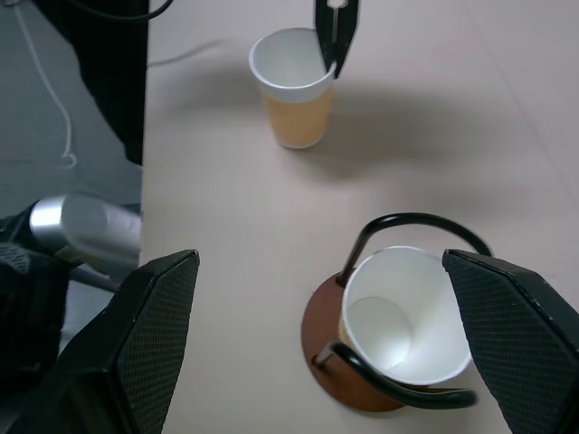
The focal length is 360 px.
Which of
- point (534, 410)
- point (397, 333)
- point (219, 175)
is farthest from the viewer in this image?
point (219, 175)

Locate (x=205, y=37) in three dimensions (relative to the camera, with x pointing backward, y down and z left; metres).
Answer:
(-0.409, -0.207, 0.091)

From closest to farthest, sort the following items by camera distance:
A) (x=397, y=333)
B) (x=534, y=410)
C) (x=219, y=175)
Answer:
(x=534, y=410) → (x=397, y=333) → (x=219, y=175)

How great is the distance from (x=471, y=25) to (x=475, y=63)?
6.2 cm

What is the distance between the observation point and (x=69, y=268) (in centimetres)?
42.2

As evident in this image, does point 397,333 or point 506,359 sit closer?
point 506,359

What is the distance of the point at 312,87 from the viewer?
0.873ft

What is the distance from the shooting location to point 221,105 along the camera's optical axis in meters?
0.366

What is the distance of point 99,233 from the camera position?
428 mm

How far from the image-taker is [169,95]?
14.67 inches

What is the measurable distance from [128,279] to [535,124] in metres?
0.411

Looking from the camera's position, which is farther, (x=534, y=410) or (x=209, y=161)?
(x=209, y=161)

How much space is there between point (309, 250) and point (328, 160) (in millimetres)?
91

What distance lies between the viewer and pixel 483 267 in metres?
0.085

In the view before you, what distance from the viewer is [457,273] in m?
0.098

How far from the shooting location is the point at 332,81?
280 millimetres

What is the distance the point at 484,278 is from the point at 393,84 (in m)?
0.334

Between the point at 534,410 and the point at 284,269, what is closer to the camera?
the point at 534,410

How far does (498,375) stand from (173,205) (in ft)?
0.935

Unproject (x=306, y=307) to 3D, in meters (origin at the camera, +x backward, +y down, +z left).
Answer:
(-0.276, 0.070, -0.017)

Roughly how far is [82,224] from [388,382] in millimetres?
395

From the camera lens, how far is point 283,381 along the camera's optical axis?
10.19 inches

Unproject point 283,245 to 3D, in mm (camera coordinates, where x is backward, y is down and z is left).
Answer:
(-302, 24, 1)
